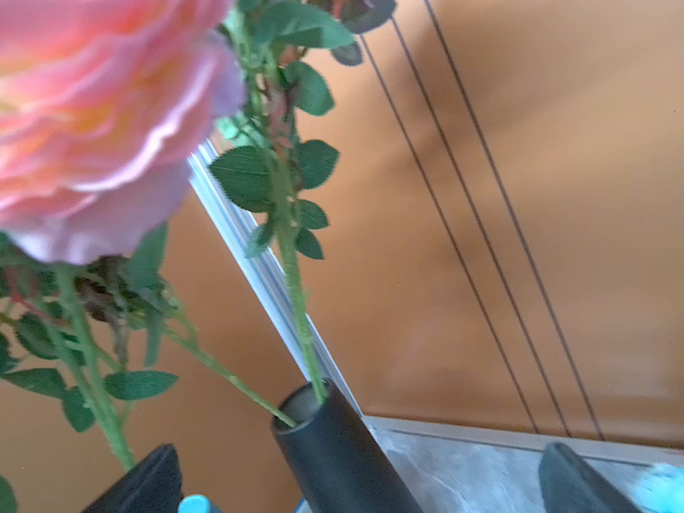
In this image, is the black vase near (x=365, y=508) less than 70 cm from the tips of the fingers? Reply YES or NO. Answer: YES.
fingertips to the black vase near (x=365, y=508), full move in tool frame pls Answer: Right: 0.5 cm, down: 25.5 cm and forward: 14.0 cm.
